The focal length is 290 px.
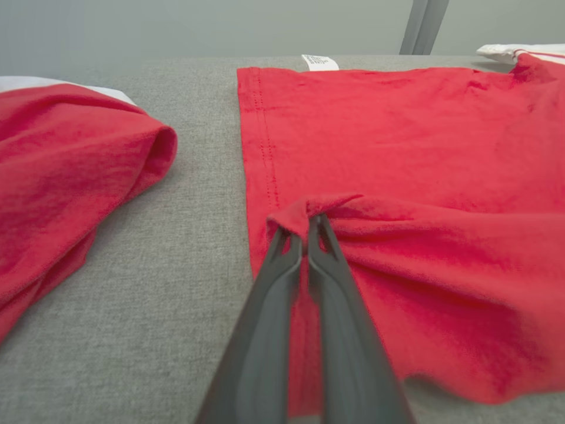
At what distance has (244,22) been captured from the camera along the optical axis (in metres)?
0.516

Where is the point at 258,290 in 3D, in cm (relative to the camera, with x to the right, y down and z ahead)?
(-0.6, 1.9, 7.1)

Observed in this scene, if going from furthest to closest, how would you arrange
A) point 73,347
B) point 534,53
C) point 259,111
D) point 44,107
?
point 534,53
point 259,111
point 44,107
point 73,347

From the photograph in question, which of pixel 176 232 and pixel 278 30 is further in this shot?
pixel 278 30

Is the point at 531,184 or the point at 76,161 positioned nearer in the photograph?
the point at 76,161

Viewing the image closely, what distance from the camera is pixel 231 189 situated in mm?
161

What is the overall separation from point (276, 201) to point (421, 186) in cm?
8.1

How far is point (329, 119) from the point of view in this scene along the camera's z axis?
197mm

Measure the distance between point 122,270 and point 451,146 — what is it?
0.199 m

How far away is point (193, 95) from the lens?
0.230 meters

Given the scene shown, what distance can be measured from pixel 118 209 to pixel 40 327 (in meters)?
0.061

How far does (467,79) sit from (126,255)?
0.908 ft

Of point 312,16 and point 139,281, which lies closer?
point 139,281

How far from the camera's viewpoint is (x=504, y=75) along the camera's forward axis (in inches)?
9.39

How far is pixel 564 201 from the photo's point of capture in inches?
5.92

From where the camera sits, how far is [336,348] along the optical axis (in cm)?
6.1

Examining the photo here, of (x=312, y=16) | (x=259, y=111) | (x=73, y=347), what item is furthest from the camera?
(x=312, y=16)

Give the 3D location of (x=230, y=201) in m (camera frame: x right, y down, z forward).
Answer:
(-0.028, -0.006, 0.155)

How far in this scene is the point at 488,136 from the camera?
186mm

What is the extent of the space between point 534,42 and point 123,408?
0.896 metres

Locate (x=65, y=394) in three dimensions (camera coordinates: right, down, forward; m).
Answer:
(-0.079, 0.066, 0.103)

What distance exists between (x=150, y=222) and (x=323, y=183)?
93 mm

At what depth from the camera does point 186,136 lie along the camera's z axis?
192 millimetres
